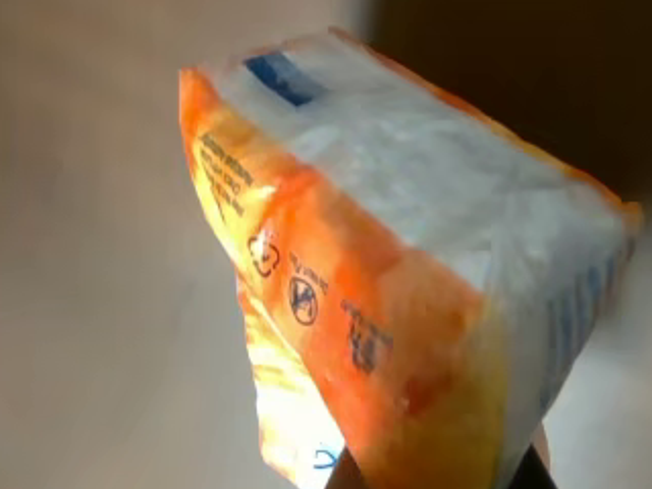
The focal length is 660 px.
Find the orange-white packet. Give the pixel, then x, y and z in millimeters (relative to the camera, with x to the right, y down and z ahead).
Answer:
(384, 267), at (5, 2, 54)

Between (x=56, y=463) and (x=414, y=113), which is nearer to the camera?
(x=414, y=113)

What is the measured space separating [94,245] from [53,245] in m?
0.01

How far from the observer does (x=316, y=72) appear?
0.234 feet

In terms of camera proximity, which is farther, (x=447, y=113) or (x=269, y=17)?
(x=269, y=17)

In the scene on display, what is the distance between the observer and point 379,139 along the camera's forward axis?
0.206 ft

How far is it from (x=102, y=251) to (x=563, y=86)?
0.352 feet

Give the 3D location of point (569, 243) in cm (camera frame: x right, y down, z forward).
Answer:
(2.1, 0.0, 5.5)

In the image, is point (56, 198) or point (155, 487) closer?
point (56, 198)

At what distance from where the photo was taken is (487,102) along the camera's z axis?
9.9cm

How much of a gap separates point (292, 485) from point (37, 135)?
102mm

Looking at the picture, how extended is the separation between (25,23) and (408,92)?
93 millimetres

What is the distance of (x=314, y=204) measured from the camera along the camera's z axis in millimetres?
59

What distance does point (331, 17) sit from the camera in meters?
0.10

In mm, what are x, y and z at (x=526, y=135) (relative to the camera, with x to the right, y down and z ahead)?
(31, -17, 98)

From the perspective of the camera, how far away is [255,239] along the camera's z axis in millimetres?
64

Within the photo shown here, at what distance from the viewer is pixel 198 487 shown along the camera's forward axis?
19.2cm

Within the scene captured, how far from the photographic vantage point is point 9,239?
168 millimetres
